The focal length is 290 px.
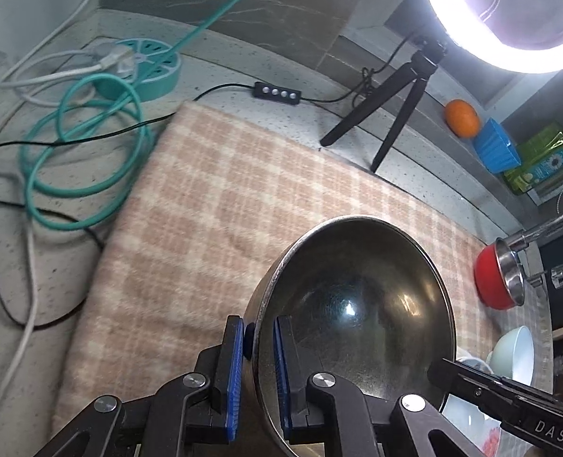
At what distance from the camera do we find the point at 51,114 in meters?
0.228

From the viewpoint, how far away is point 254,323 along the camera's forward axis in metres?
0.113

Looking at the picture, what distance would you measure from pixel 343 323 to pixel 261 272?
0.082 meters

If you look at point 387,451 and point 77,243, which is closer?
point 387,451

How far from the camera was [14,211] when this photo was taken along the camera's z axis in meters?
0.178

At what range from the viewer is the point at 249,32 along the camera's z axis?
342 mm

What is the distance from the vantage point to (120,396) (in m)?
0.144

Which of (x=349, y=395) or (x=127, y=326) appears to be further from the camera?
(x=127, y=326)

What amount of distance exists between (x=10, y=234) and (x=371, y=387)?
0.310 metres

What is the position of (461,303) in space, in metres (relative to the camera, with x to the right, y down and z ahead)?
(0.242, 0.095, 0.325)

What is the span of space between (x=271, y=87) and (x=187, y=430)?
39.7cm

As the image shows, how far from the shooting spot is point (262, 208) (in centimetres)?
25.3

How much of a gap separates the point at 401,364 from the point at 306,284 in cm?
8.9

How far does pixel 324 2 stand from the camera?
0.292 m

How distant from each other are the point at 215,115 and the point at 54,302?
0.231m

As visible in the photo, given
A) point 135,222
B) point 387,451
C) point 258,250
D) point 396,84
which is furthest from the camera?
point 396,84

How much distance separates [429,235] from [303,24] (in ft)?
1.087

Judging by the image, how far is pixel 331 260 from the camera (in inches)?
6.70

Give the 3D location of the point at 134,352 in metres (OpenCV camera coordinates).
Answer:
(-0.097, 0.081, 0.161)

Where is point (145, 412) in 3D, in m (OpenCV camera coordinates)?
(-0.037, 0.051, 0.062)

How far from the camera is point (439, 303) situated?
0.570 feet

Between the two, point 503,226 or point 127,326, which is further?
point 503,226

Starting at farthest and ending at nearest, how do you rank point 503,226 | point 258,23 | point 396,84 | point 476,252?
point 503,226
point 476,252
point 258,23
point 396,84
